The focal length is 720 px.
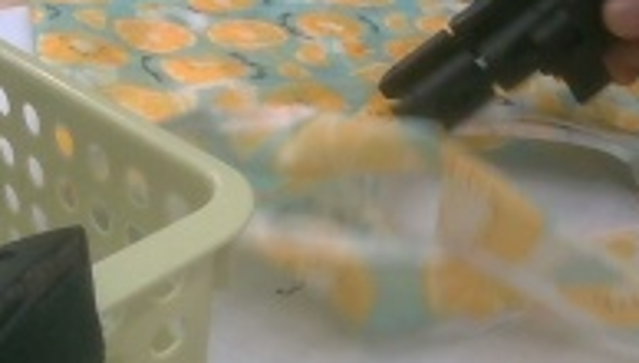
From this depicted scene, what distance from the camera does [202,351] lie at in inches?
6.45

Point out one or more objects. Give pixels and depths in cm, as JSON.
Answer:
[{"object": "bag", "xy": [219, 44], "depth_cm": 41.8}]

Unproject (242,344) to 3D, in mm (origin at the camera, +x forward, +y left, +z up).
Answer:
(224, 24, -51)

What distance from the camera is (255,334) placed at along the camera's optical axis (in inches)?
8.97

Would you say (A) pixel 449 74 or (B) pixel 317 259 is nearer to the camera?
(B) pixel 317 259

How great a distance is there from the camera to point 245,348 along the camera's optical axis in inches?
8.78

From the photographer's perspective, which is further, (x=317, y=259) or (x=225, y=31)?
(x=225, y=31)

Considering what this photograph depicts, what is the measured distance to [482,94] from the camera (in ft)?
0.955

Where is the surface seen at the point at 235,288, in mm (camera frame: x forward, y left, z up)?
(247, 29, -37)

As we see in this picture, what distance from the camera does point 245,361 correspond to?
0.218 m

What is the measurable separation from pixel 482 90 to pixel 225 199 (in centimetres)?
17.4

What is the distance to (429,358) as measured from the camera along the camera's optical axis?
8.87 inches

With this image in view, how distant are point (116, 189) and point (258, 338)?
0.250ft

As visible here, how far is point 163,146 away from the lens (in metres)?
0.161

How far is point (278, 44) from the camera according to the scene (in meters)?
0.429

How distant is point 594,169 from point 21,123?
25.4cm

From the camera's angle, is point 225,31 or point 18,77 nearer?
point 18,77

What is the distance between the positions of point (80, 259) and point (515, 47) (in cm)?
23.1
